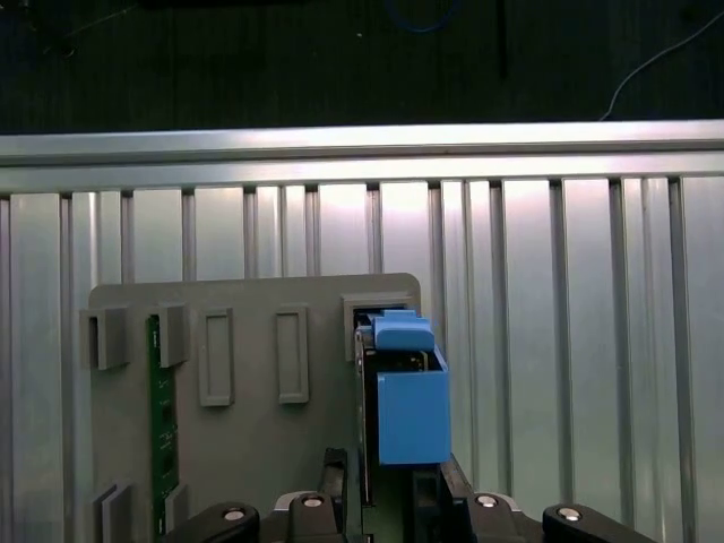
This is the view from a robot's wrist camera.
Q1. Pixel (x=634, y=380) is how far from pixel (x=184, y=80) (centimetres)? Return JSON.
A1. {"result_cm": 116.1}

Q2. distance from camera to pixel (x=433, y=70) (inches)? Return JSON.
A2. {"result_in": 43.9}

